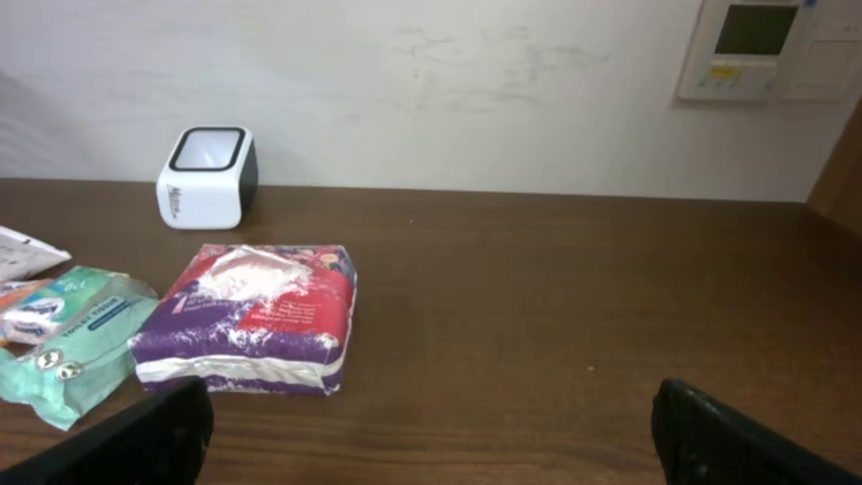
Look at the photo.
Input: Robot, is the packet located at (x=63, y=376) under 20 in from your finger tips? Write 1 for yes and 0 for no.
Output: 1
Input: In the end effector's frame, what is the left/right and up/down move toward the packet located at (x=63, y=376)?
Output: 8.8 in left; 4.5 in down
